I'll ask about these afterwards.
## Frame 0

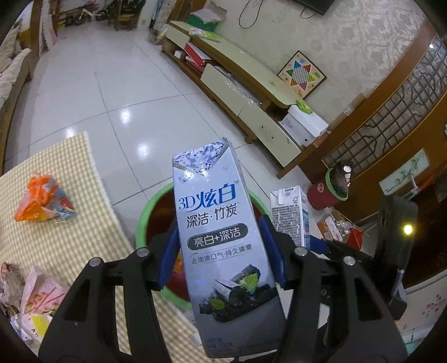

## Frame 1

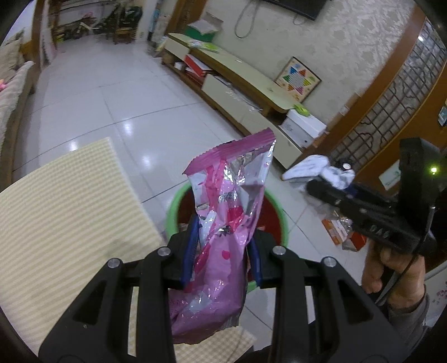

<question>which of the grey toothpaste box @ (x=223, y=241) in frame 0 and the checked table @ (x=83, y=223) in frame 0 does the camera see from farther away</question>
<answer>The checked table.</answer>
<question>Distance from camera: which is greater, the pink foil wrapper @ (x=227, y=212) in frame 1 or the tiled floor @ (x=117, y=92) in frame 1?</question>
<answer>The tiled floor.</answer>
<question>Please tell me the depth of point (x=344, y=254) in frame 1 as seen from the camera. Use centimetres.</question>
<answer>About 101.5 centimeters.</answer>
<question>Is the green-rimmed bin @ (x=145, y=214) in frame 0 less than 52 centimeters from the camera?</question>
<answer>Yes.</answer>
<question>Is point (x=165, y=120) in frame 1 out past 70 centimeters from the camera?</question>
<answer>Yes.</answer>
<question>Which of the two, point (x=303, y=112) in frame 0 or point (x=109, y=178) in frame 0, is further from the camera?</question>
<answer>Point (x=303, y=112) in frame 0.</answer>
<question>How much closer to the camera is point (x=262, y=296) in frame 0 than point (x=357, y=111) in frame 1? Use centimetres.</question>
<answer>79.5 centimeters.</answer>
